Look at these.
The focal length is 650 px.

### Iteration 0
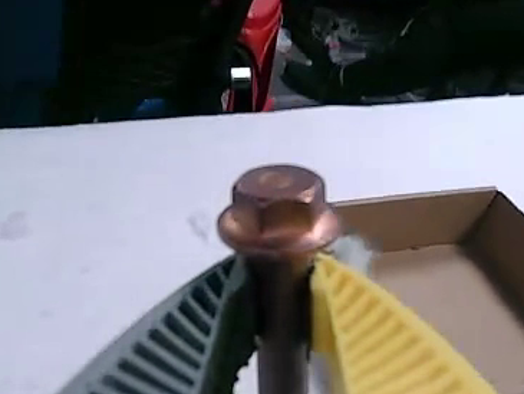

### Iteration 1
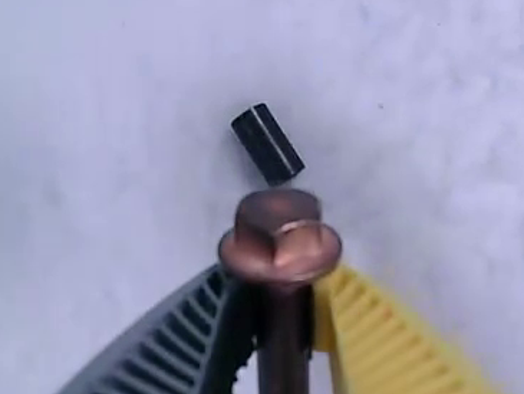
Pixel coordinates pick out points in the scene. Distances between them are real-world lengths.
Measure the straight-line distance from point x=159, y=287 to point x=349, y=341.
~20.0cm
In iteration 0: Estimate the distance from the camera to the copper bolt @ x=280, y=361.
~12.6cm
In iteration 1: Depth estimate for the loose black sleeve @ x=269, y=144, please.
~27.4cm
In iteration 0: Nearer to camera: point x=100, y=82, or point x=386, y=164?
point x=386, y=164
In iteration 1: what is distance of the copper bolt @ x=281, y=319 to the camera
~11.4cm
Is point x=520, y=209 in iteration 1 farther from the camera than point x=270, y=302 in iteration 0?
yes
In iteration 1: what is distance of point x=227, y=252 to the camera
~11.0cm
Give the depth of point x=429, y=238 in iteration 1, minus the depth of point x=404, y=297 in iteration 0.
-12.3cm
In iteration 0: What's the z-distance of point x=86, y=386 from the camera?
~9.6cm
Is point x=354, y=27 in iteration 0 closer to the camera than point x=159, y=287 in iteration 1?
no
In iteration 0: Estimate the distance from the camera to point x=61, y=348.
~34.1cm
